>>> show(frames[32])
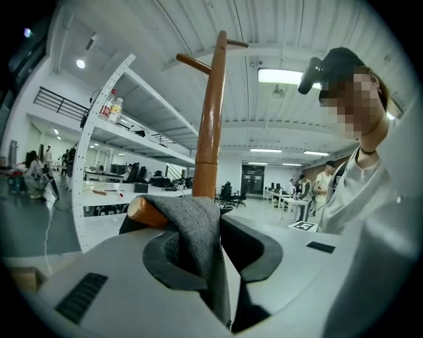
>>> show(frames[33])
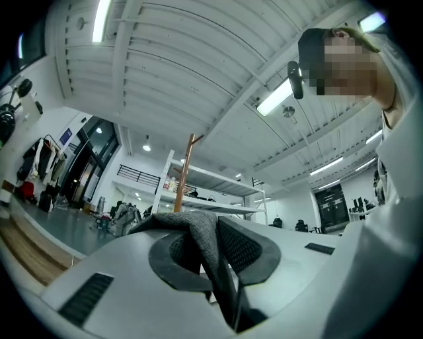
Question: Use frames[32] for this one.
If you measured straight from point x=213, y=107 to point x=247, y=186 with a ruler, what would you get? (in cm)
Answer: Approx. 585cm

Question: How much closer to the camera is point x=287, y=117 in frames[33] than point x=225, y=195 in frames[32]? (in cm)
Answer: 370cm

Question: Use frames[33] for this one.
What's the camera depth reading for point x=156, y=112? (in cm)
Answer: Approx. 171cm

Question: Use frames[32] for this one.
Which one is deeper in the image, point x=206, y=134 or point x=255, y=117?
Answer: Point x=255, y=117

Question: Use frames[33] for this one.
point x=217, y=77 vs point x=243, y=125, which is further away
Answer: Point x=243, y=125

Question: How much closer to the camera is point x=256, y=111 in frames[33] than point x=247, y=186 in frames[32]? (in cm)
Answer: 390cm

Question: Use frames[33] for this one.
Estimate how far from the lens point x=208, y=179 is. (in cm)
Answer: Approx. 166cm

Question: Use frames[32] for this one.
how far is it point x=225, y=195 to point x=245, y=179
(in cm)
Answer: Approx. 169cm

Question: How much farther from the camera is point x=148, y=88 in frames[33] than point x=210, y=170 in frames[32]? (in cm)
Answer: 112cm

